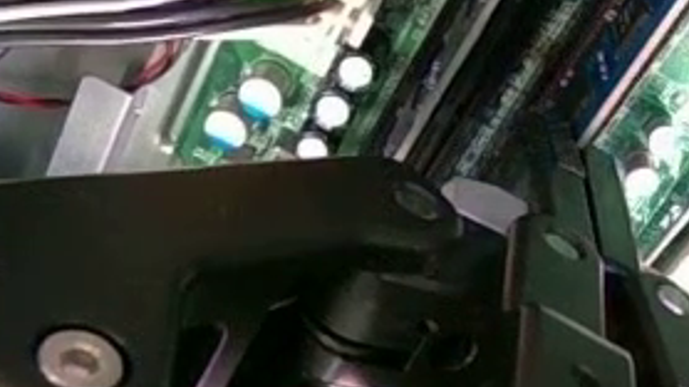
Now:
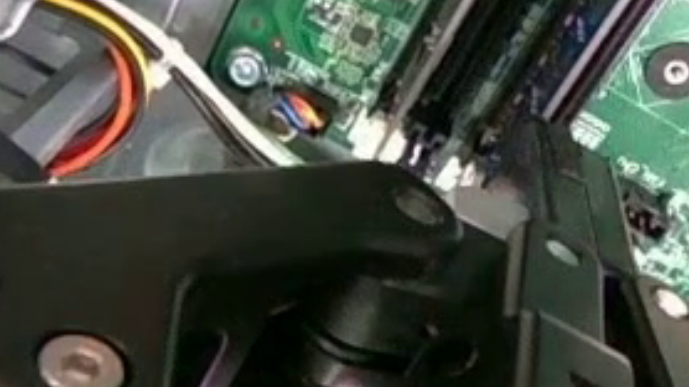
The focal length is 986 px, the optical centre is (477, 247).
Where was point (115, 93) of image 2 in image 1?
hidden
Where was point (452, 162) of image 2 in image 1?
hidden
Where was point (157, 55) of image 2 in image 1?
hidden
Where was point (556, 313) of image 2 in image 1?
on the gripper
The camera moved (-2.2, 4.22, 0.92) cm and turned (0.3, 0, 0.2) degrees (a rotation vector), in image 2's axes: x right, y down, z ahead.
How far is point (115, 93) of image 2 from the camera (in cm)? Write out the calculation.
Match in image 1: hidden, so can't triangulate
Estimated depth ≈ 17.7 cm
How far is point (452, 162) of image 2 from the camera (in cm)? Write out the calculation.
Match in image 1: hidden, so can't triangulate
Estimated depth ≈ 19.7 cm
